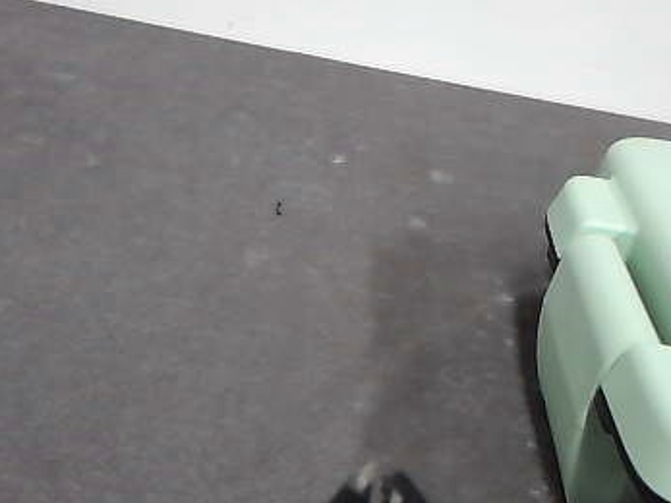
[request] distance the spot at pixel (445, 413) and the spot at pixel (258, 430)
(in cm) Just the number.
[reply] 7.5
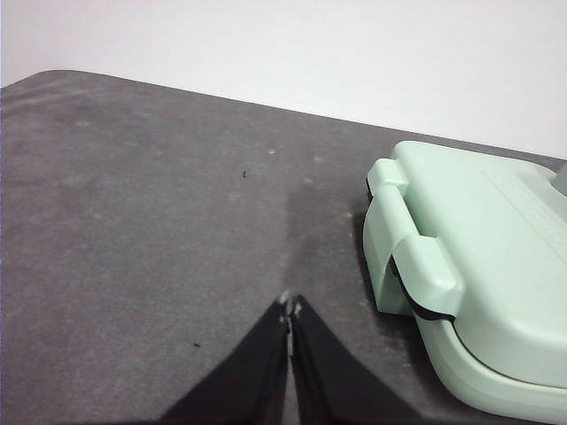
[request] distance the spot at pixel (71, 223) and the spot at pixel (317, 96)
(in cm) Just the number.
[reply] 47.9
